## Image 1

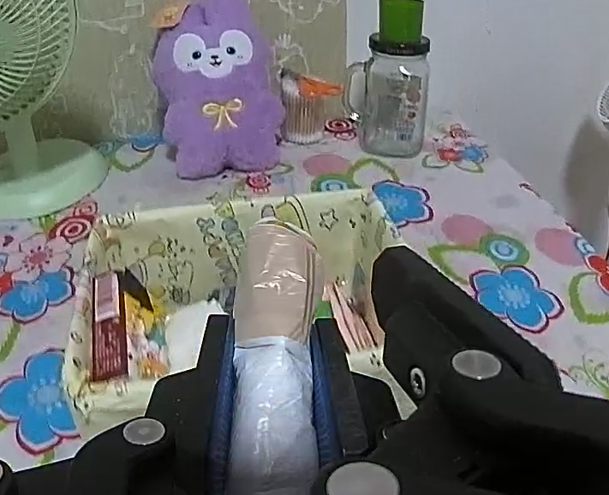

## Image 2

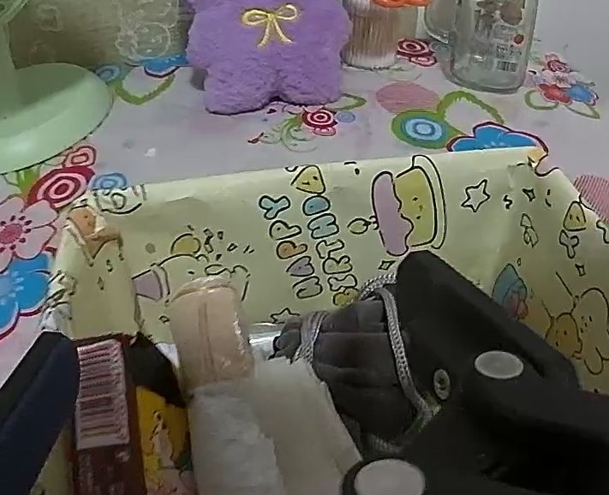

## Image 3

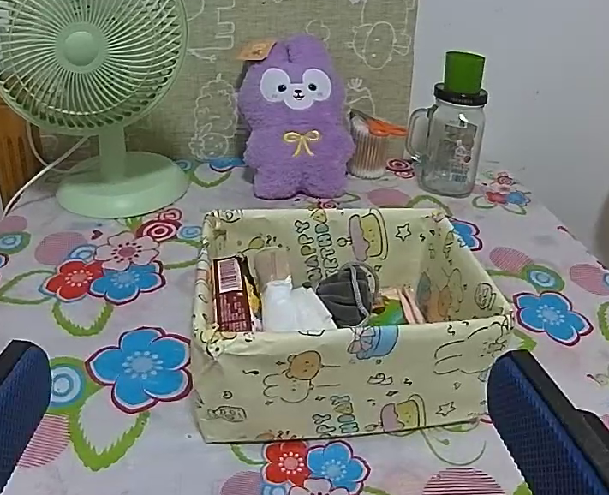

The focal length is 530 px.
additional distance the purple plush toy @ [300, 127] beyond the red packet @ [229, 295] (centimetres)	30.9
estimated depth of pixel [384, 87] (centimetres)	74.9
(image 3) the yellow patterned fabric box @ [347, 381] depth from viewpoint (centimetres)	30.9
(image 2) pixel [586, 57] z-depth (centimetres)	60.7
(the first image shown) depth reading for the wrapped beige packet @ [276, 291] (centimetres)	11.6
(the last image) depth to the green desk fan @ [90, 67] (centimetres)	46.1
